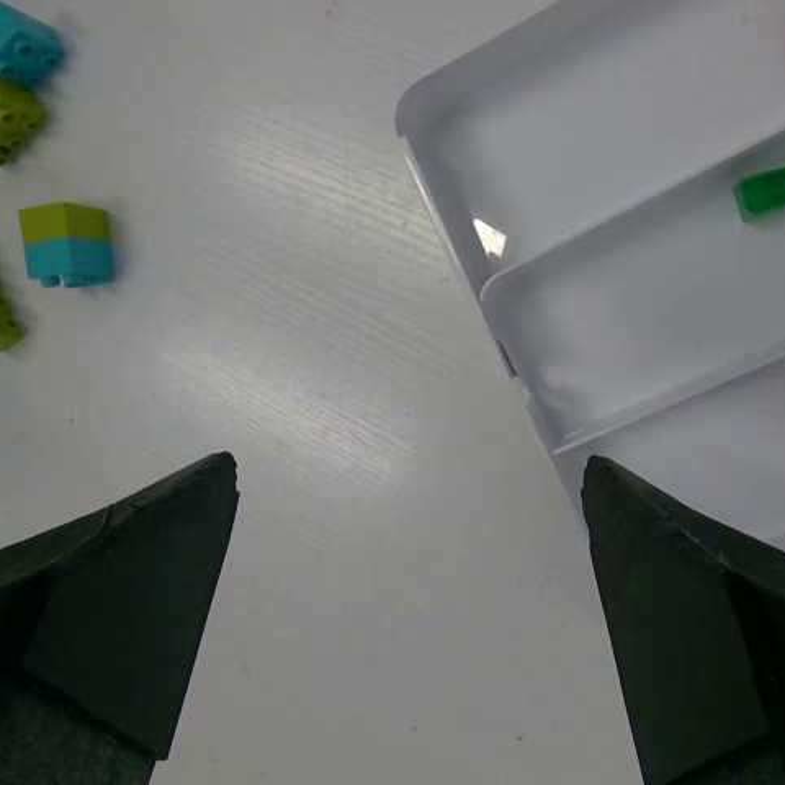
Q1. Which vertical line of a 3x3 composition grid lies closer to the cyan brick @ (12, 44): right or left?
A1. Left

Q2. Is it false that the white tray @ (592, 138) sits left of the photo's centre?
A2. Yes

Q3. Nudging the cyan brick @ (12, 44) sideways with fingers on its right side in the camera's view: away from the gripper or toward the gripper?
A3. Away from the gripper

